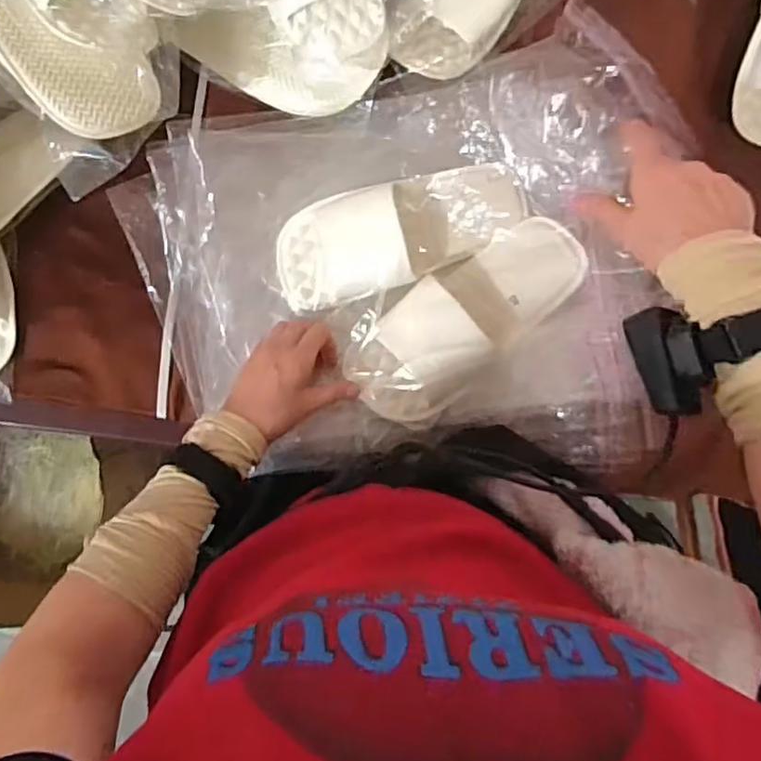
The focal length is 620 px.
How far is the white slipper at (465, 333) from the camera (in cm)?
55.2
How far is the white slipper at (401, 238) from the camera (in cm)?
55.6
